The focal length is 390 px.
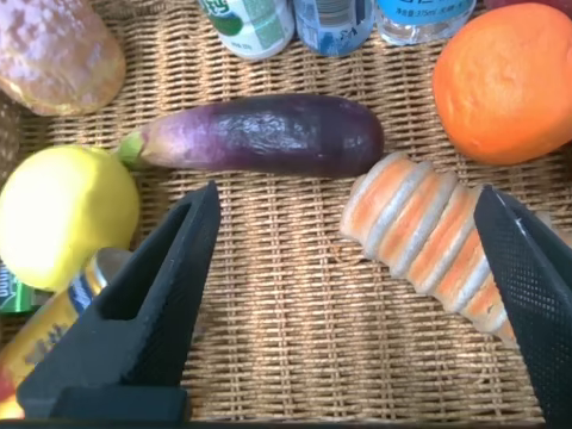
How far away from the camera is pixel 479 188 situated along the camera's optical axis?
18.5 centimetres

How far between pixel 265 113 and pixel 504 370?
7.32 inches

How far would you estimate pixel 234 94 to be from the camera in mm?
260

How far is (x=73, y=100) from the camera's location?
0.834 feet

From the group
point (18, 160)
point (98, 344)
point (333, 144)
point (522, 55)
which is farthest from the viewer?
point (18, 160)

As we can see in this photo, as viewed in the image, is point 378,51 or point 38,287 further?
point 378,51

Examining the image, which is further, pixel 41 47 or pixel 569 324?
pixel 41 47

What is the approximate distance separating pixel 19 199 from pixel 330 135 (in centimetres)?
15.9

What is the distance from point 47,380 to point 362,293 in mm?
170

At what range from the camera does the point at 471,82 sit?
169 millimetres

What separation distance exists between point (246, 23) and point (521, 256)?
7.45 inches

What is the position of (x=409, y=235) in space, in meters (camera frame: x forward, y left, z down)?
(0.180, -0.059, 0.010)

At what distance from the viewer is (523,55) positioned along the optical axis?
15.7 centimetres

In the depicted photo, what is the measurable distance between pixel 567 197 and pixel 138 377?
0.759ft

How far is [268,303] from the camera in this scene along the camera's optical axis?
22.6 centimetres

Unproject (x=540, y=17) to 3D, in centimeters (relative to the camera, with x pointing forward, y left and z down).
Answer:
(15.9, -11.1, -8.6)

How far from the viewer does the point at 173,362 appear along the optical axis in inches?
3.58

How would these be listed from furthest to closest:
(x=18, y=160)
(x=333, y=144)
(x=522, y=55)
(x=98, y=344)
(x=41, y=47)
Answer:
(x=18, y=160), (x=41, y=47), (x=333, y=144), (x=522, y=55), (x=98, y=344)

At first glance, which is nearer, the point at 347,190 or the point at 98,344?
the point at 98,344

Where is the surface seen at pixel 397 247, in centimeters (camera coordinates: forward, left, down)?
(18.3, -5.4, 1.6)

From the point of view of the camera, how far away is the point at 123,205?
0.22 m

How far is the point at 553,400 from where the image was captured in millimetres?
84

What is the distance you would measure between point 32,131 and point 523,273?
0.31 m
